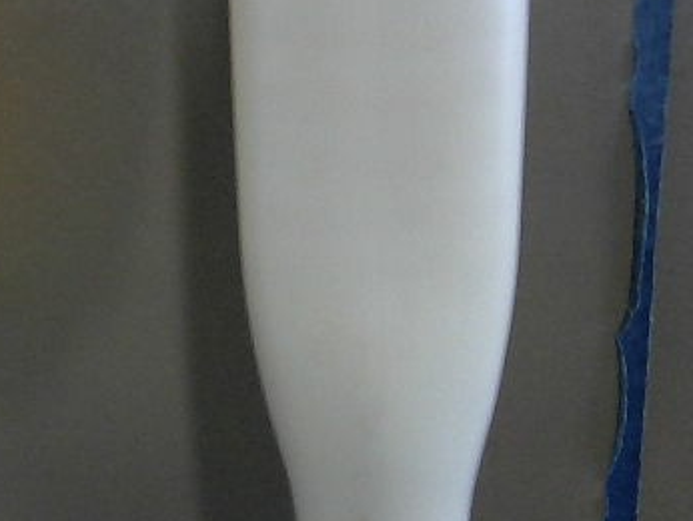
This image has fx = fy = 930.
How far does the camera sit from point column 427, row 9?
A. 475 mm
B. 896 mm
C. 252 mm
D. 134 mm
=> D
What is the direct line distance between point column 41, row 47 and point column 505, row 477?
A. 686 mm
B. 180 mm
C. 351 mm
=> B
Work out how far point column 505, row 477 is from the camera's viewpoint.
A. 165 mm
B. 57 mm
C. 97 mm
D. 281 mm
=> D
